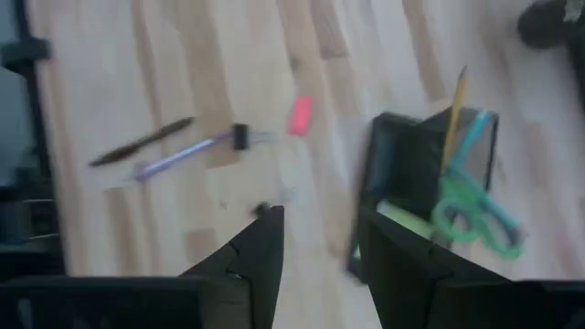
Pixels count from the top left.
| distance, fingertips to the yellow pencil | 259 mm |
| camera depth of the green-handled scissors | 281 mm |
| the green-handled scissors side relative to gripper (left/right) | right |
